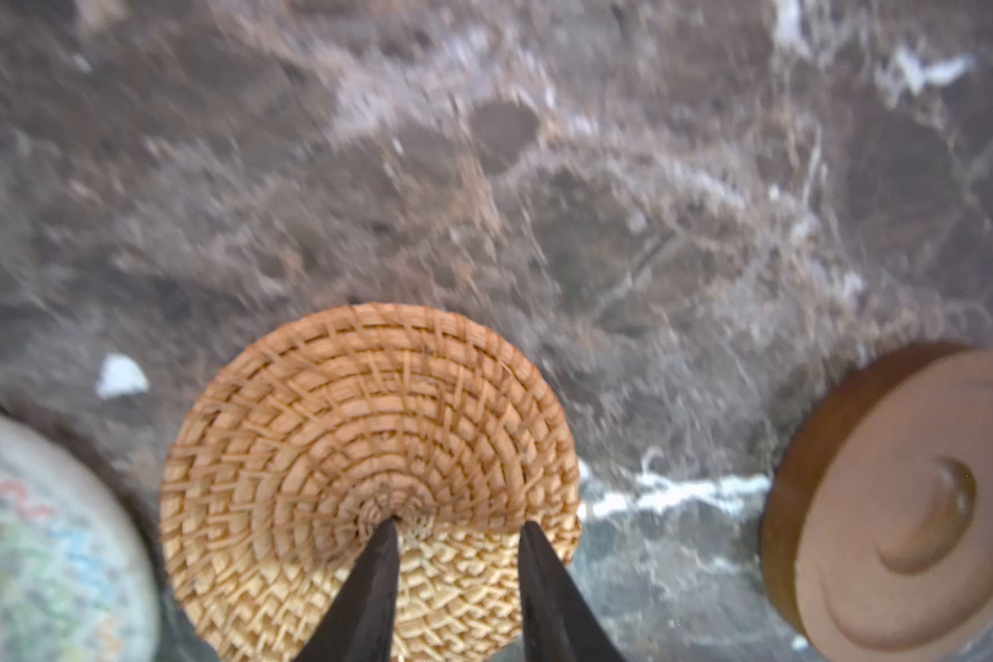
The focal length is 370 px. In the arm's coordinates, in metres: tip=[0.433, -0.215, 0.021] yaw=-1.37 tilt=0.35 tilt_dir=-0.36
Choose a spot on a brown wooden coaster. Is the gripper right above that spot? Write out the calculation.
Brown wooden coaster: at (880, 527)
Where the gripper would land: (455, 528)
Offset right in the image ≈ 0.139 m
Offset up in the image ≈ -0.015 m
Image right, in the arm's axes = (cos(yaw), sin(yaw)) = (cos(-1.37), sin(-1.37)) = (0.199, -0.980)
Image up, in the arm's axes = (-sin(yaw), cos(yaw)) = (0.980, 0.199)
Move = offset right × image right + offset up × image up = 0.139 × (0.199, -0.980) + (-0.015) × (0.980, 0.199) = (0.013, -0.139) m
Goal = tip + move = (0.433, -0.215) + (0.013, -0.139) = (0.446, -0.354) m
Length of the move = √(0.013² + (-0.139)²) = 0.140 m
Lined up (within 0.02 m)? 0.140 ≥ 0.02, so no
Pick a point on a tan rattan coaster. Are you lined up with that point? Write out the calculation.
Tan rattan coaster: at (380, 412)
Where the gripper would land: (455, 528)
Offset right in the image ≈ -0.018 m
Offset up in the image ≈ 0.032 m
Image right, in the arm's axes = (cos(yaw), sin(yaw)) = (cos(-1.37), sin(-1.37)) = (0.199, -0.980)
Image up, in the arm's axes = (-sin(yaw), cos(yaw)) = (0.980, 0.199)
Move = offset right × image right + offset up × image up = -0.018 × (0.199, -0.980) + 0.032 × (0.980, 0.199) = (0.028, 0.024) m
Goal = tip + move = (0.433, -0.215) + (0.028, 0.024) = (0.461, -0.191) m
Length of the move = √(0.028² + 0.024²) = 0.037 m
Lined up (within 0.02 m)? 0.037 ≥ 0.02, so no
